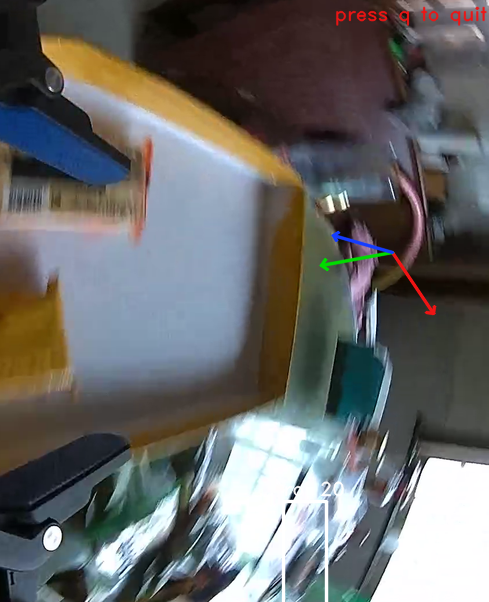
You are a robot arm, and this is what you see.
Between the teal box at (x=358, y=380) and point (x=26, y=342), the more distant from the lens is the teal box at (x=358, y=380).
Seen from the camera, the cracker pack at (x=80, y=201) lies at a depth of 17.1 cm.
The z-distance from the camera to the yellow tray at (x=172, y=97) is 20.3 cm.
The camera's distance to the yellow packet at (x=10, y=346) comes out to 13.8 cm.
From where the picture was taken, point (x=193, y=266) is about 27.8 cm away.
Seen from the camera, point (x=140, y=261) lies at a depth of 23.5 cm.
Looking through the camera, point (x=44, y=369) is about 15.1 cm away.
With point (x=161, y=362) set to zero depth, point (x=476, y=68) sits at 59.0 cm.
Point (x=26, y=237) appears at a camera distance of 16.5 cm.
